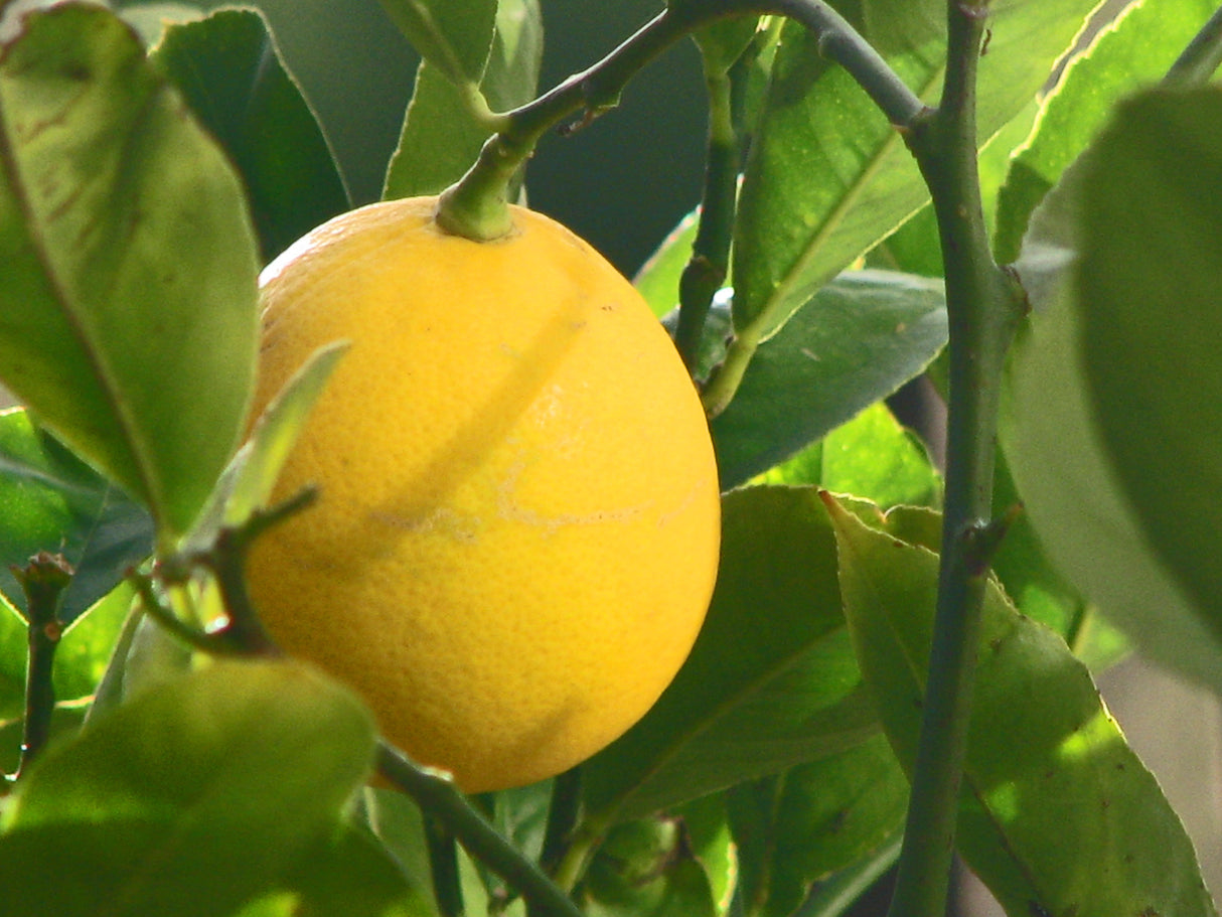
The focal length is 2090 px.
**will need to grip the citrus tree branch at pixel (712,221), how wide is it**
Around 0.5 centimeters

**the thin twig at pixel (40,647) how wide**
Around 0.3 centimeters

**gripper aperture needed for the lemon at pixel (484,491)?**
Around 5.8 centimeters

**Given the green leaf at pixel (748,669) and the lemon at pixel (484,491), return the one farther from the camera.**
The green leaf

**Please compare the citrus tree branch at pixel (712,221) and the thin twig at pixel (40,647) and say which is nearer to the camera.**
The thin twig

